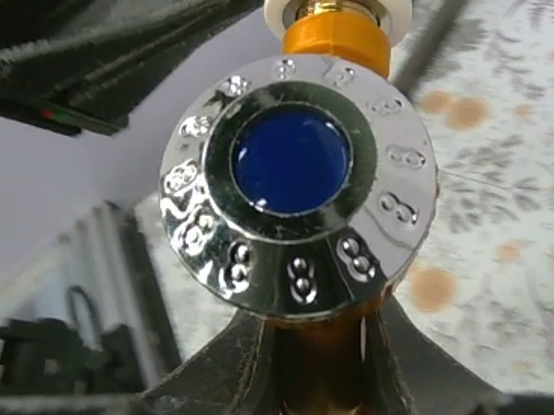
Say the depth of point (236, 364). The camera is 9.1 centimeters from point (236, 364).
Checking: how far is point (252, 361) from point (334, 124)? Close to 3.9 centimeters.
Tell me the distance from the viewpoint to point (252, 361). Point (252, 361) sits about 9.3 centimeters away.
